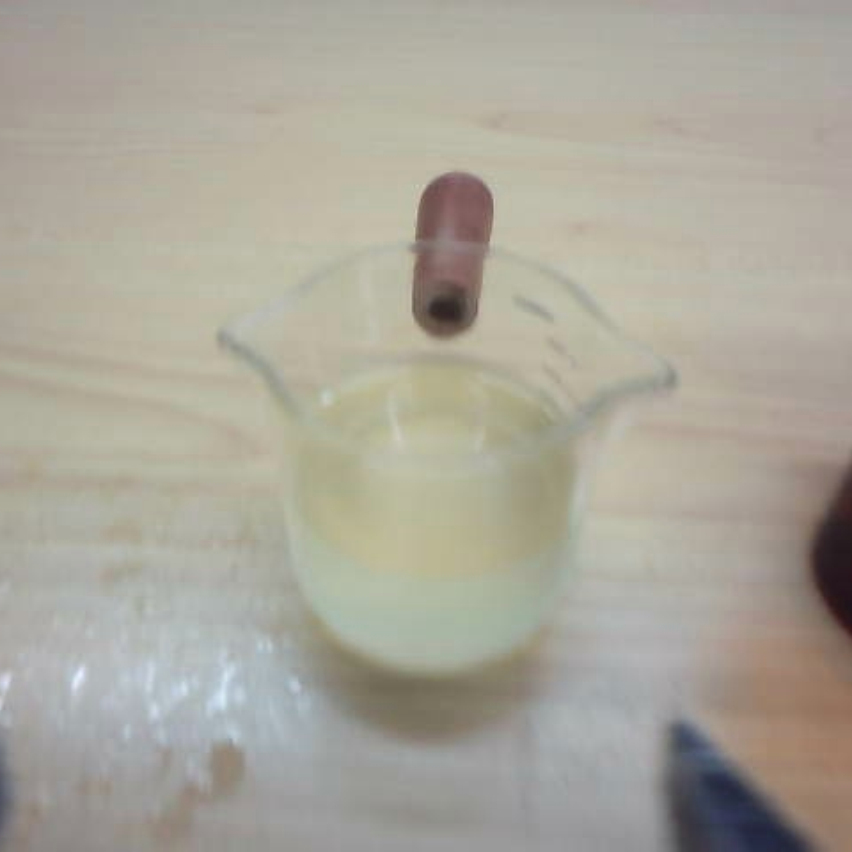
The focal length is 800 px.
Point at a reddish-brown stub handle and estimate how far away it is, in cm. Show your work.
Pixel: (455, 212)
Endpoints: (417, 251), (483, 257)
Apparent span = sqrt((483 - 417)^2 + (257 - 251)^2) = 66 px
True span: about 1.5 cm
Depth = focal length * true span / apparent span = 800 * 1.5 / 66 = 18.2 cm
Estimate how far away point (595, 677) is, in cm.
15.2
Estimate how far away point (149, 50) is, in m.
0.385
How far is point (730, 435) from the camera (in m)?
0.200
